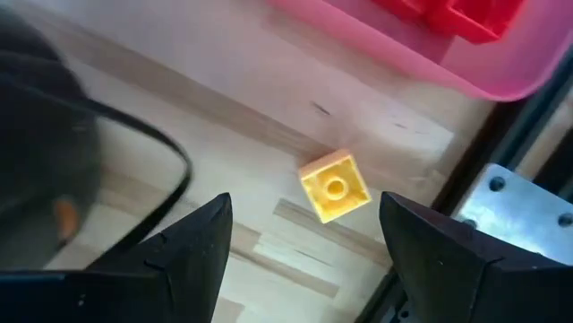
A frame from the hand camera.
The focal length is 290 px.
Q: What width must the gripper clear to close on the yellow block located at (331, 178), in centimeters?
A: Looks like 3.2 centimeters.
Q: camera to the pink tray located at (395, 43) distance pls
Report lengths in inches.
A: About 4.3 inches.
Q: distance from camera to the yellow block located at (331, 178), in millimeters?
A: Around 168 millimeters.
